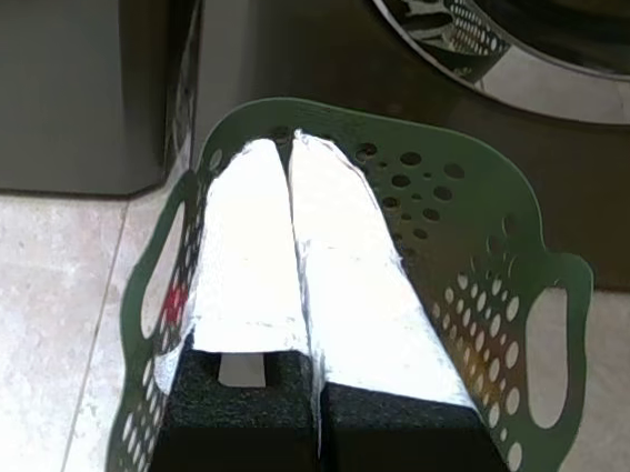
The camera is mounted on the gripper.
Prompt: Estimate how far from the lens pixel 37,172 is.
Response: 80.5 cm

Prompt: Find the distance between pixel 483,257 and the camera.
Response: 65.2 cm

Prompt: Where along the depth axis is pixel 323,21, counting from the camera?
Response: 60.4 cm

Prompt: From the camera, how far is pixel 502,341?
Response: 57.9 cm

Prompt: What's the camera depth reading for pixel 320,38?
Response: 61.9 cm

Prompt: What's the distance to pixel 580,38 from the camera position?
Response: 60.2 cm

Prompt: how far between pixel 502,341 and pixel 483,257
Response: 9.7 cm

